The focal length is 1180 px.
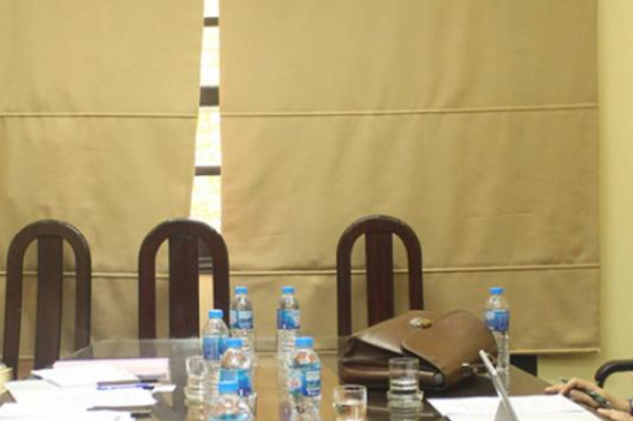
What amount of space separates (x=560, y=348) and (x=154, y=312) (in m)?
1.65

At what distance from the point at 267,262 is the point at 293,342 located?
1.72 meters

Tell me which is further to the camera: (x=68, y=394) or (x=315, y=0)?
(x=315, y=0)

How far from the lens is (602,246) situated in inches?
196

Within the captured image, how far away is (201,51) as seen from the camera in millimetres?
4884

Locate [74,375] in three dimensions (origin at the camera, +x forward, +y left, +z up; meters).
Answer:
(3.24, 0.68, -0.46)

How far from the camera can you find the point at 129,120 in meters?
4.83

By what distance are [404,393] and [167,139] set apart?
2.26 m

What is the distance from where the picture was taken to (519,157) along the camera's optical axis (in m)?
4.90

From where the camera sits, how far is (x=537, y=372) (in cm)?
495

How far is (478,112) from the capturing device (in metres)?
4.89

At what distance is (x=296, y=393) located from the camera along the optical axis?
2435mm

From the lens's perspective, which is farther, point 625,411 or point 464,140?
point 464,140

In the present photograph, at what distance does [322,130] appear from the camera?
486 cm

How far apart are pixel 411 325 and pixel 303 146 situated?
170 centimetres

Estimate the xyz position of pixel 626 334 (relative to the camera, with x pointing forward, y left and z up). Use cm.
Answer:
(498, -127, -51)

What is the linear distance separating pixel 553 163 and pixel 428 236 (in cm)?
58

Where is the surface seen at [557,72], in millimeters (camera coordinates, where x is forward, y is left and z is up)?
(4922, -963, 551)

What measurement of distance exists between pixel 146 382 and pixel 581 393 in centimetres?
114

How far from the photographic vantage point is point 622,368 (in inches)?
155

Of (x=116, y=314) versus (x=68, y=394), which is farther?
(x=116, y=314)
